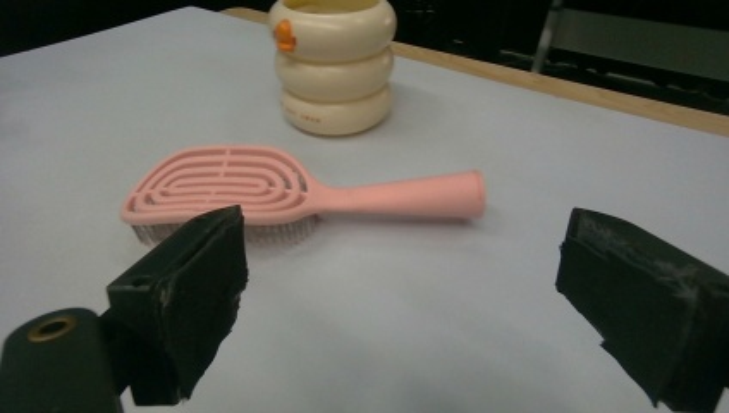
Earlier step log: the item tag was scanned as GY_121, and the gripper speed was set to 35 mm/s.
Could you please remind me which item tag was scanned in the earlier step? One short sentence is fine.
The scanned item tag was GY_121.

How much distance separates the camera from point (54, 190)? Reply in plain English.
27.7 cm or so.

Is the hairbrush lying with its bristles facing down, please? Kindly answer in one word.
Yes

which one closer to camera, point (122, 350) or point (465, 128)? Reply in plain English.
Point (122, 350) is nearer.

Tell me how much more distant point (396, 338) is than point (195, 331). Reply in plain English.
Estimated 12.0 cm.

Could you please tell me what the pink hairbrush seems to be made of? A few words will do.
Smooth pink plastic

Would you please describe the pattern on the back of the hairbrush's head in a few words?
Concentric oval slots

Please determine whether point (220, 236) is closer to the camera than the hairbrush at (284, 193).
yes

